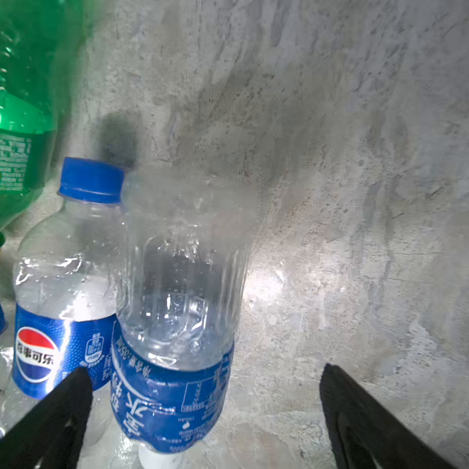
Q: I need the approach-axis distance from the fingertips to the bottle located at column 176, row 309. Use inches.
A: Depth-wise, along the approach, the bottle located at column 176, row 309 lies in front of the fingers by 0.9 in.
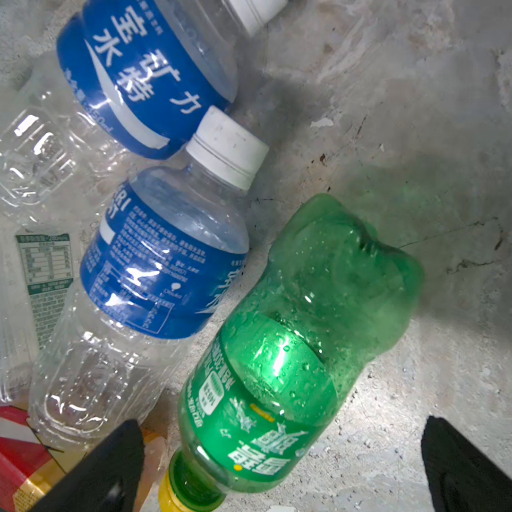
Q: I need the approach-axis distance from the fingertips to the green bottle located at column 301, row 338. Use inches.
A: Depth-wise, along the approach, the green bottle located at column 301, row 338 lies in front of the fingers by 1.0 in.
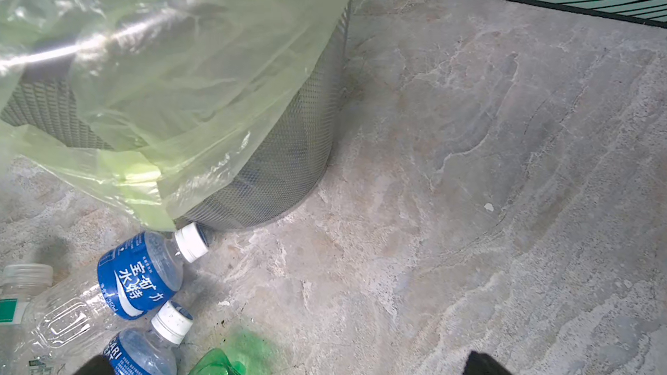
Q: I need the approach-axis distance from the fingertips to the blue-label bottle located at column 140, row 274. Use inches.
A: Depth-wise, along the approach, the blue-label bottle located at column 140, row 274 lies in front of the fingers by 6.7 in.
